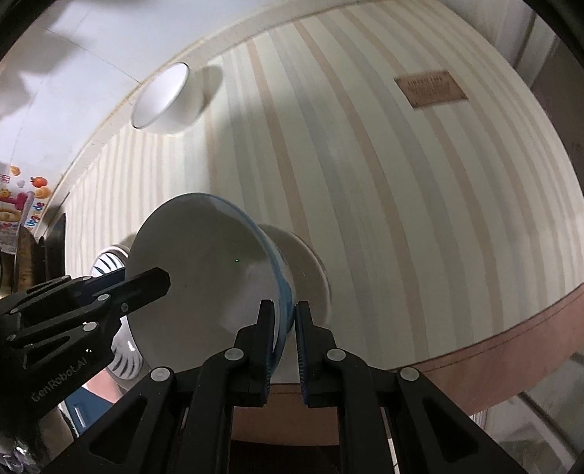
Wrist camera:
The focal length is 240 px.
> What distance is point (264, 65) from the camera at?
Roughly 27.9 centimeters.
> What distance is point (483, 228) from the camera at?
Roughly 17.3 centimeters.
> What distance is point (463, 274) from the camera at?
Roughly 17.6 centimeters.
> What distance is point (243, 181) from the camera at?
Roughly 26.1 centimeters.
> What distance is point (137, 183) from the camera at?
Roughly 33.5 centimeters.
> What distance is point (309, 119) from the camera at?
Roughly 24.4 centimeters.
